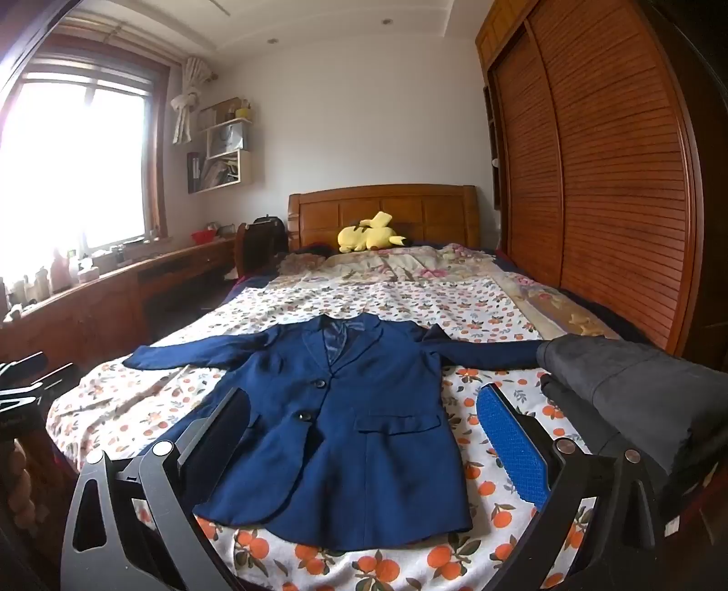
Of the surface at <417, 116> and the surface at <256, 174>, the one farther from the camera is the surface at <256, 174>.
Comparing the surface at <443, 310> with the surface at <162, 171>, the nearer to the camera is the surface at <443, 310>.
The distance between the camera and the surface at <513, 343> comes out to 56.7 cm.
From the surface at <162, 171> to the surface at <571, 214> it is 260.4 cm.
